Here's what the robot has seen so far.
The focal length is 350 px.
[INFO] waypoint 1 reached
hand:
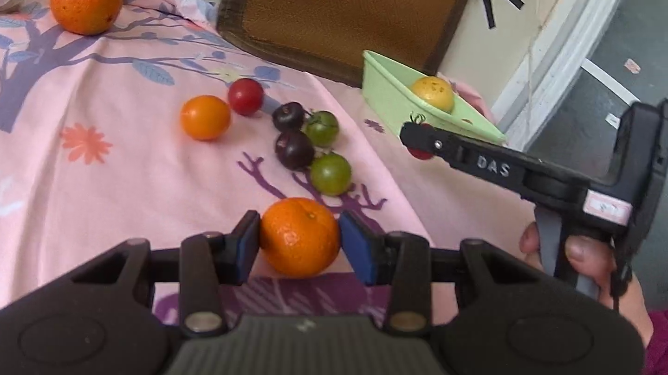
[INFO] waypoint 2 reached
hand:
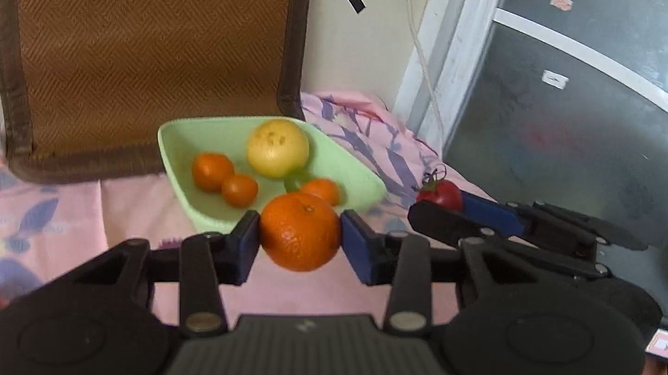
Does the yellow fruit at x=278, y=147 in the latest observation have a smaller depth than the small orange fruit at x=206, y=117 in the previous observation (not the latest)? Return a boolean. false
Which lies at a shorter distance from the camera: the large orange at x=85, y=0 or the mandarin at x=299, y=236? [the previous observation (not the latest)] the mandarin
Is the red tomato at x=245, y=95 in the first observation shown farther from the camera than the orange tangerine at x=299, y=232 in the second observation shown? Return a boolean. true
